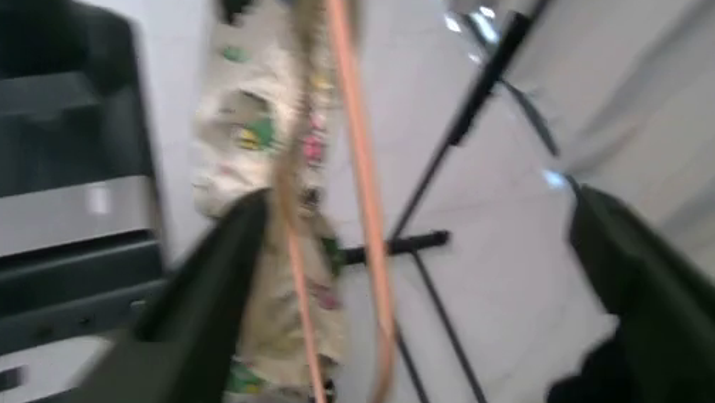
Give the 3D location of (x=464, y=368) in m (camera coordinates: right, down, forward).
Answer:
(0.274, 0.426, 1.150)

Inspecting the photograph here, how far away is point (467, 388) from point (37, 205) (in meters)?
1.033

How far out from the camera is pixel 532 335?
4.090ft

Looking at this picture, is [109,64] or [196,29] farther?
[196,29]

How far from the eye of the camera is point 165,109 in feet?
4.596

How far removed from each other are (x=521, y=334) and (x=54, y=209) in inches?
46.30

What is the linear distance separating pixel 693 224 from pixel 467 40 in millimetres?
1181

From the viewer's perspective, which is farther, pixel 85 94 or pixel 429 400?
pixel 429 400

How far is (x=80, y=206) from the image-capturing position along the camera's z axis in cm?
35.9

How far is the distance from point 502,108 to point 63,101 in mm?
1635

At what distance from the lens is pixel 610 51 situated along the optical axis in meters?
1.457

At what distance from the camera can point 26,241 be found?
334 mm

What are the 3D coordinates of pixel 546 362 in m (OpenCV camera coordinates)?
(0.515, 0.438, 1.208)

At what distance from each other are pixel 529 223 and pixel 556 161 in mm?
329

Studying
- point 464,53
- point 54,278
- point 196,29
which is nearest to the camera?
point 54,278

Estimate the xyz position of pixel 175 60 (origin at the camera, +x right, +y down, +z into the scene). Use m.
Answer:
(-0.582, -0.453, 1.521)

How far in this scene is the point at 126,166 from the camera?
0.388m

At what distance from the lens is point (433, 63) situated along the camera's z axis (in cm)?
185.8

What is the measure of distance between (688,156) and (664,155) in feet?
0.245

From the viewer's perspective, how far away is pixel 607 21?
1461 millimetres

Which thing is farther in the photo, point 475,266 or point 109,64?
point 475,266

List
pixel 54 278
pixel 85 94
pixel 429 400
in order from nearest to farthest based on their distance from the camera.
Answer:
pixel 54 278 < pixel 85 94 < pixel 429 400

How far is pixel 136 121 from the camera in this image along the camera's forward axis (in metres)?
0.418
